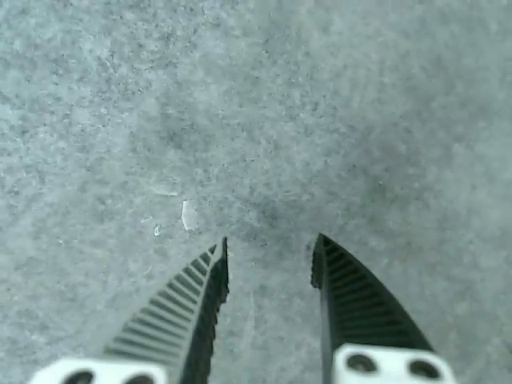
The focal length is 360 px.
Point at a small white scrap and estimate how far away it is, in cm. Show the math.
Position in the image: (189, 214)
Edge pixels: (190, 202), (190, 230)
Apparent size = 230 - 202 = 28 px
Real size ≈ 1.2 cm
Depth = focal length · real size / apparent size = 360 · 1.2 / 28 = 15.4 cm
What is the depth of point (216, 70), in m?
0.139
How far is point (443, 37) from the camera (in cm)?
14.3
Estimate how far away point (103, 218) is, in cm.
14.6
